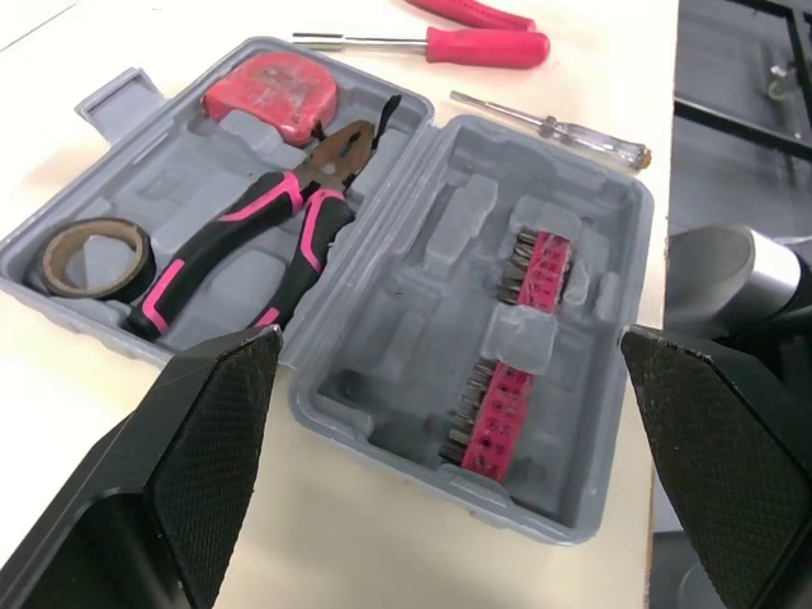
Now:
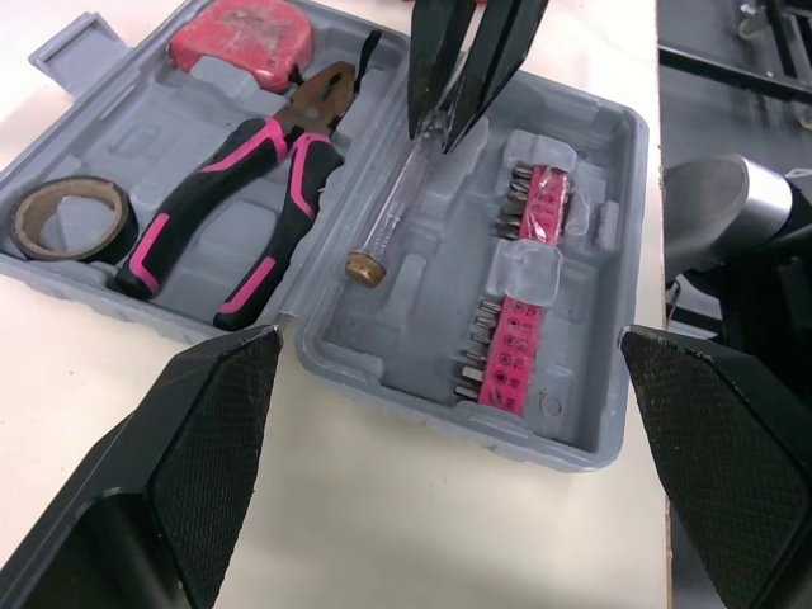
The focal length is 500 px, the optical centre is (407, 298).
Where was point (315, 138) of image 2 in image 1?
[329, 194]
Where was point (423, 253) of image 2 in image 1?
[422, 311]
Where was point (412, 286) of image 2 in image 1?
[409, 344]
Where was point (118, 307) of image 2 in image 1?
[127, 347]
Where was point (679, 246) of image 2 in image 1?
[681, 314]
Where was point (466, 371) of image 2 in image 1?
[452, 433]
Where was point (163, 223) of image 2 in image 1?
[177, 269]
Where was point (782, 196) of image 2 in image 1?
[789, 270]
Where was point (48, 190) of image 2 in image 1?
[77, 229]
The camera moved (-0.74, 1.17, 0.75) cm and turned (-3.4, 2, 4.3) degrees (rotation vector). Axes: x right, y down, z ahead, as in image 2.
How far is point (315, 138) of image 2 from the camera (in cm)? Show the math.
In image 1: (329, 194)
Lens distortion: small
Without the rotation = (329, 194) rotated by (3.4, -2, -4.3) degrees = (301, 169)
Shift in y = 169 − 138 = 31 px
Pixels from centre = 169 − 298 = -129 px
Depth = (focal length × move down − pixels from centre × move ahead) ÷ shift = (500 × 1.17 − (-129) × 0.75) ÷ 31 = (585 − (-96.75)) ÷ 31 = 681.75 ÷ 31 = 22.0 cm
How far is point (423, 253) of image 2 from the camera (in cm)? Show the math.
In image 1: (422, 311)
Lens distortion: small
Without the rotation = (422, 311) rotated by (3.4, -2, -4.3) degrees = (404, 281)
Shift in y = 281 − 253 = 28 px
Pixels from centre = 281 − 298 = -17 px
Depth = (focal length × move down − pixels from centre × move ahead) ÷ shift = (500 × 1.17 − (-17) × 0.75) ÷ 28 = (585 − (-12.75)) ÷ 28 = 597.75 ÷ 28 = 21.3 cm
